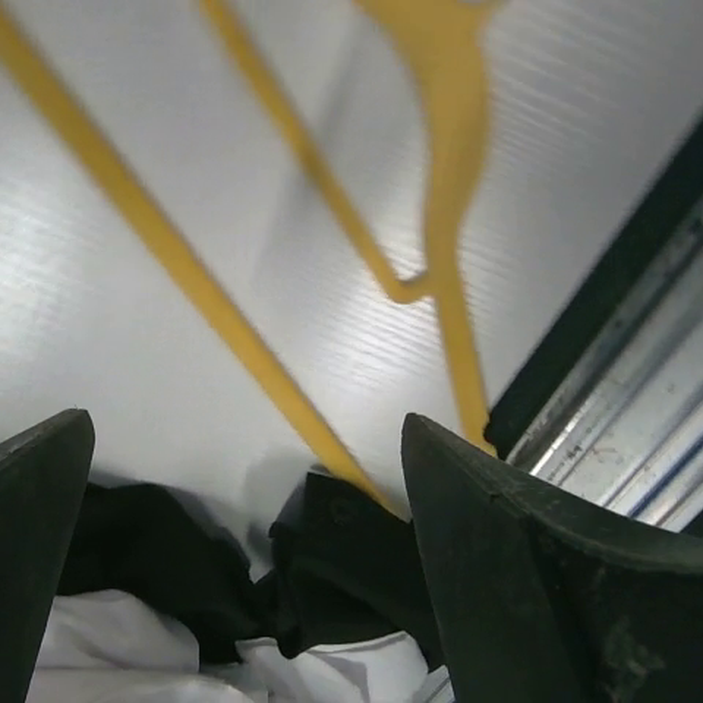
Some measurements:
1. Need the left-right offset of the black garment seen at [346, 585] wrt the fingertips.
Maybe 0.034 m right.
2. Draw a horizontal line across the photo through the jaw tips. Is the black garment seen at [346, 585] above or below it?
In the photo, the black garment seen at [346, 585] is below the jaw tips.
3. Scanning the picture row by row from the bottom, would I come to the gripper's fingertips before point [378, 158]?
Yes.
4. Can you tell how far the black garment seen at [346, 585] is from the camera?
Its depth is about 0.256 m.
